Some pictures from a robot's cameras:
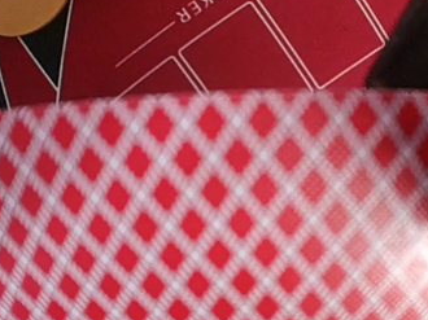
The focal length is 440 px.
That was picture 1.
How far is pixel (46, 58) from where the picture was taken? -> Somewhere near 168 mm.
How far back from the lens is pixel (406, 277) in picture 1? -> That's 37 mm.
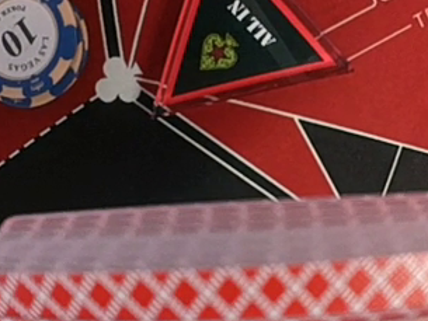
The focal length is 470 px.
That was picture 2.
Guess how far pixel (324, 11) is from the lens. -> Around 154 mm.
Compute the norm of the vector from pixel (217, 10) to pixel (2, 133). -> About 89 mm apart.
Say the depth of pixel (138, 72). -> Its depth is about 159 mm.
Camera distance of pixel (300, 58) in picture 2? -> Pixel (300, 58) in picture 2 sits about 154 mm away.
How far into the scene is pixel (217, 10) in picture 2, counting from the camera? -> It's 149 mm away.
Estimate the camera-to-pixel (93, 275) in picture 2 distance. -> Looks like 39 mm.
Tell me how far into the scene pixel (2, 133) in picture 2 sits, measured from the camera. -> About 163 mm from the camera.
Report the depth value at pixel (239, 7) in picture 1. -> That's 166 mm.
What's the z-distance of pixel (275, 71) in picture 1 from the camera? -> Estimated at 171 mm.
